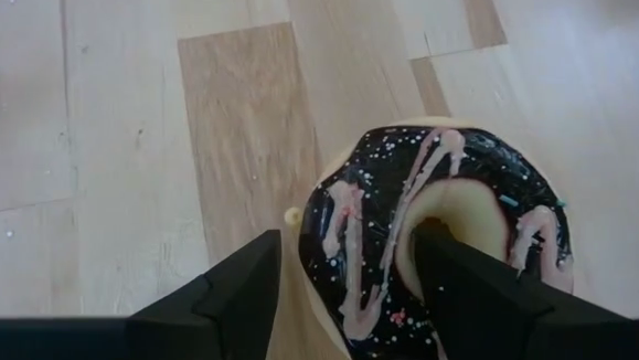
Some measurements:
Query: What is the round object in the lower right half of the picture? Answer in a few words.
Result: A doughnut with dark icing
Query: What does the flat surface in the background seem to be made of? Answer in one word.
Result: Wood
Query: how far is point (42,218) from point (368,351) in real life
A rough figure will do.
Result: 5 in
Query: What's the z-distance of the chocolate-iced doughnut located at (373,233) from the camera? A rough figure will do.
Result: 4 in
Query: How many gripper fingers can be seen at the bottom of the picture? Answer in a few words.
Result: Two gripper fingers
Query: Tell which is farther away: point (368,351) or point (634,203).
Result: point (634,203)
